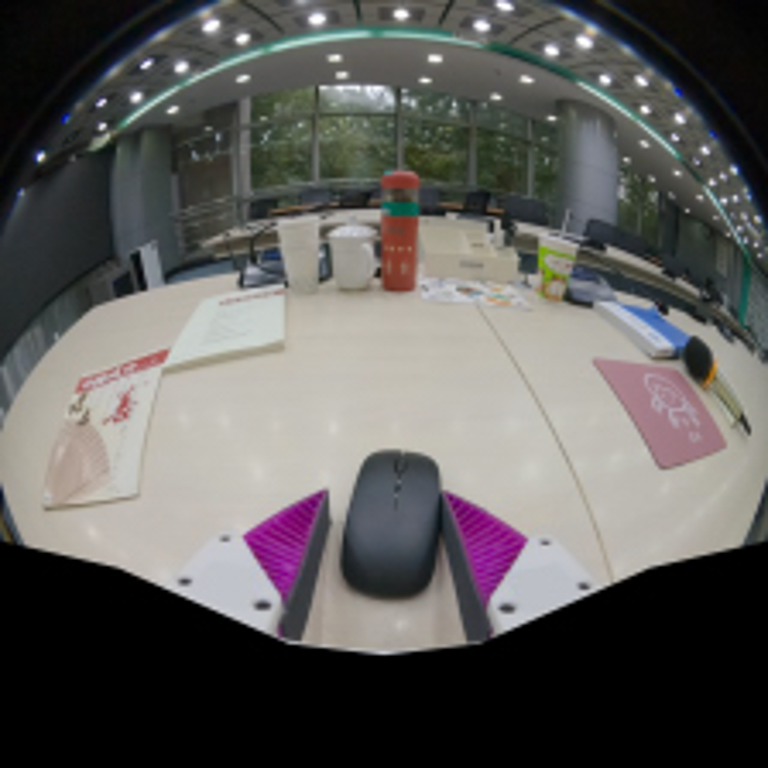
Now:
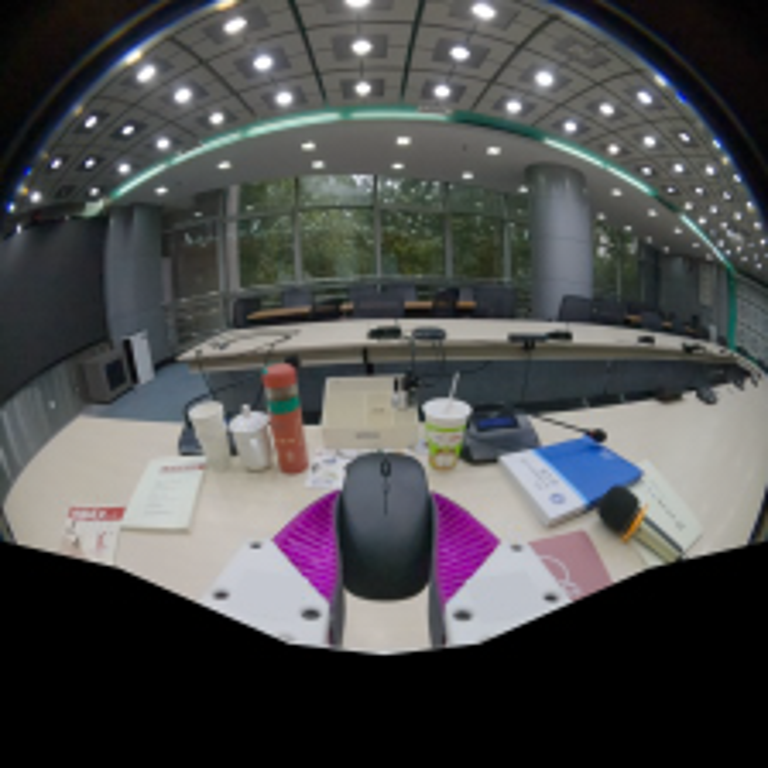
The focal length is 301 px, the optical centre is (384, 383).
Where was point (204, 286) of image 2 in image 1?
[211, 197]
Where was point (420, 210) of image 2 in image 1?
[441, 123]
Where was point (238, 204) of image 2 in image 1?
[250, 115]
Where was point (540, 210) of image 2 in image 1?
[569, 140]
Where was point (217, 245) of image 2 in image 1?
[230, 154]
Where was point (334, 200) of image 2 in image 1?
[353, 108]
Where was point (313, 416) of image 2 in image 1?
hidden
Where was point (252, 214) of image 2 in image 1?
[265, 123]
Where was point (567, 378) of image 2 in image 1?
hidden
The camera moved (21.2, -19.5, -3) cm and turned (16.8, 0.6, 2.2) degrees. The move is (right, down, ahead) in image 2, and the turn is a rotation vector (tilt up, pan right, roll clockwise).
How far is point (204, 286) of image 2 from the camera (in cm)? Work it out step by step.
Match in image 1: (211, 197)
Lens distortion: too large to triangulate
Depth by eye: about 445.0 cm
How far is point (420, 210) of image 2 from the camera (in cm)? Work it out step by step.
Match in image 1: (441, 123)
Lens distortion: too large to triangulate
Depth by eye: about 473.9 cm
